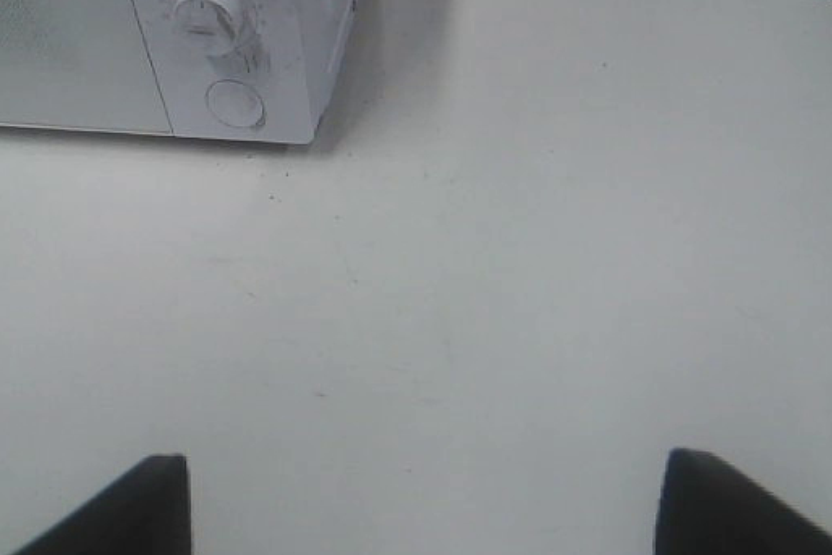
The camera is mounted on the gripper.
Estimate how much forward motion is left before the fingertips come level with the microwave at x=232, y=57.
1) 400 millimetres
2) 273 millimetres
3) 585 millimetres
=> 1
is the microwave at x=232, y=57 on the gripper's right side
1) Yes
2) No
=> 2
